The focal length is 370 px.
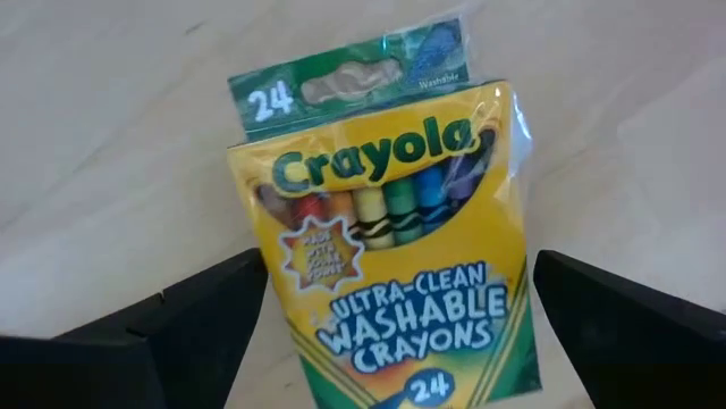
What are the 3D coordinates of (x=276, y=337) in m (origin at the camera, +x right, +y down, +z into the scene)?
(-0.033, 0.048, 0.135)

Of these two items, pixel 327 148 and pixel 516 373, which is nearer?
pixel 327 148

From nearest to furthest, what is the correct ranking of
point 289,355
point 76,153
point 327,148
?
point 327,148 < point 76,153 < point 289,355

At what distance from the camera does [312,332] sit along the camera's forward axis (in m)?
0.104

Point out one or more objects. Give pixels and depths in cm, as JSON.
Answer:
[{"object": "crayon box", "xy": [393, 227], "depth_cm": 9.6}]

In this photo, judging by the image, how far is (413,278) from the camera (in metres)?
0.100

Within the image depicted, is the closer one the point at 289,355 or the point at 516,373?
the point at 516,373

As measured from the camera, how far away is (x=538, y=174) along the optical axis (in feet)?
0.414

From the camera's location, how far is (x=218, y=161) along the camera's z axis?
0.380ft

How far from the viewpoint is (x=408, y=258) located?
0.099 metres

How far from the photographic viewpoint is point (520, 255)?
0.335 feet

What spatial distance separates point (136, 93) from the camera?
108 mm

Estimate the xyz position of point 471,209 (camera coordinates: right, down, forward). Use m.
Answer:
(0.028, 0.000, 0.096)

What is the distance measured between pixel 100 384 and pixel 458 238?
8.0 cm

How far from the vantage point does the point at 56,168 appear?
0.367 ft

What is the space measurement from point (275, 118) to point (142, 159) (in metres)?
0.043

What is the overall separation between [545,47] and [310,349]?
11.7cm

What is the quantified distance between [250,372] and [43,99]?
0.111 m
